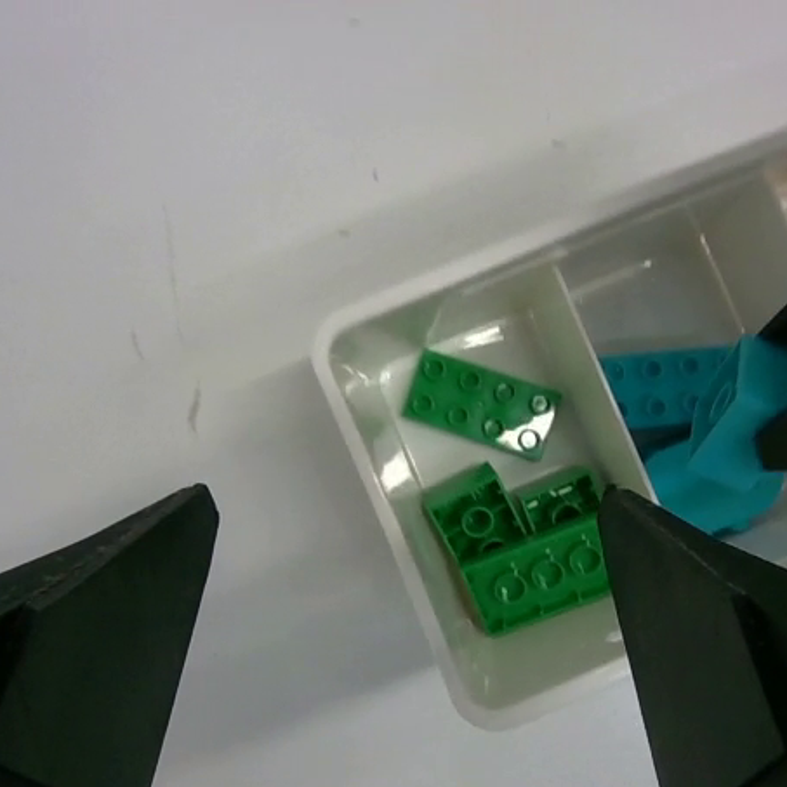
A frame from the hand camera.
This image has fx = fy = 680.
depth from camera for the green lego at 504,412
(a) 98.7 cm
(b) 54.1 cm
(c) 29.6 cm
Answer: c
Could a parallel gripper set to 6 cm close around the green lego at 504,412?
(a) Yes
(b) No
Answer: a
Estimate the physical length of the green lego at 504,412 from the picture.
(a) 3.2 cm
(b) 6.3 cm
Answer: b
